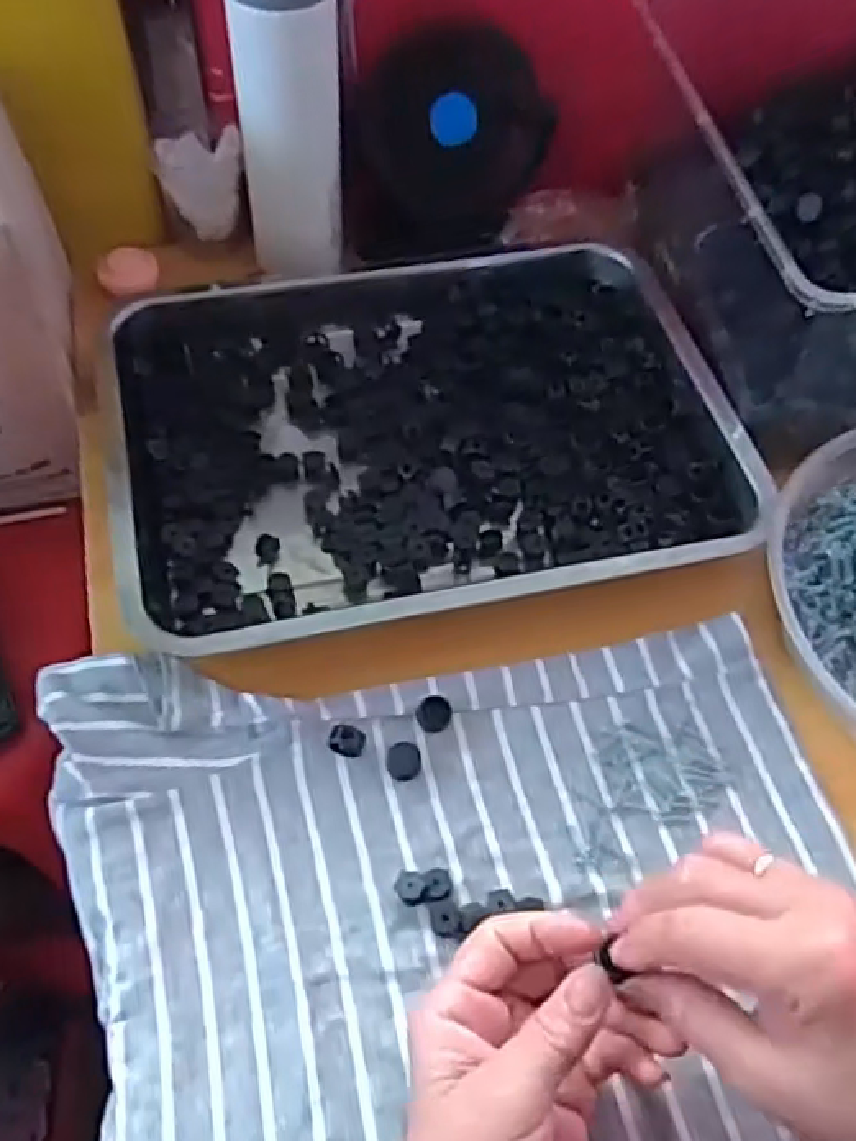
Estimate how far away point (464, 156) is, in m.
0.56
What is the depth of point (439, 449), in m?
0.52
